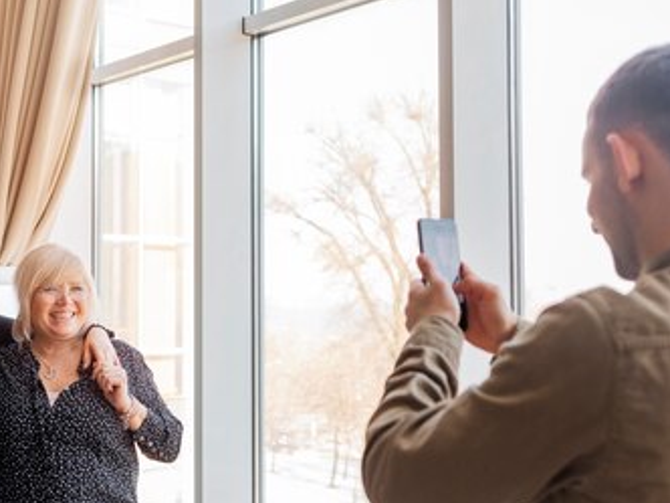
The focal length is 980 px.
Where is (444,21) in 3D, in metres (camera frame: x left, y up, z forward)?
(-0.25, 0.53, 2.31)

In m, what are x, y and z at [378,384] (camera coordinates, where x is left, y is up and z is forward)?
(-0.12, -0.36, 2.67)

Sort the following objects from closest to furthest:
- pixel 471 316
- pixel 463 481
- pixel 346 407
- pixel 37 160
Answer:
pixel 463 481, pixel 471 316, pixel 346 407, pixel 37 160

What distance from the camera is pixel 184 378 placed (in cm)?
338

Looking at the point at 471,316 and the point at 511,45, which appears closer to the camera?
the point at 471,316

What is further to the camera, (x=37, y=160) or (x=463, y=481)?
(x=37, y=160)

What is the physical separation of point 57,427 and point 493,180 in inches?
47.0

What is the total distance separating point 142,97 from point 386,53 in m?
1.24

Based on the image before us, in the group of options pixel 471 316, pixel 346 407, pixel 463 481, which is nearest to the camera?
pixel 463 481

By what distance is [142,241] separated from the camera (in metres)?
3.59

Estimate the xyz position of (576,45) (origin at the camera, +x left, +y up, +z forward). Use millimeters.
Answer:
(-547, 468, 2288)

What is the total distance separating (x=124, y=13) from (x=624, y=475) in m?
3.12

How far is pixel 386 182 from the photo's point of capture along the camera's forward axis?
2.70m

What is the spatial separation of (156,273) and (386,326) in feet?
3.85

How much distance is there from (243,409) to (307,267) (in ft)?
1.65

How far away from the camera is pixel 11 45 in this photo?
134 inches

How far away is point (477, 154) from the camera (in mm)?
2306

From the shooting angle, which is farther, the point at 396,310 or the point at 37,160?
the point at 37,160

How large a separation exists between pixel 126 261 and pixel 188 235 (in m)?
0.36

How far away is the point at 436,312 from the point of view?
1.24 meters

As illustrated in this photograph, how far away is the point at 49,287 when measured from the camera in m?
2.37

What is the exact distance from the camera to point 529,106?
2389 mm

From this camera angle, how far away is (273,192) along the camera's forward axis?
3.07 meters
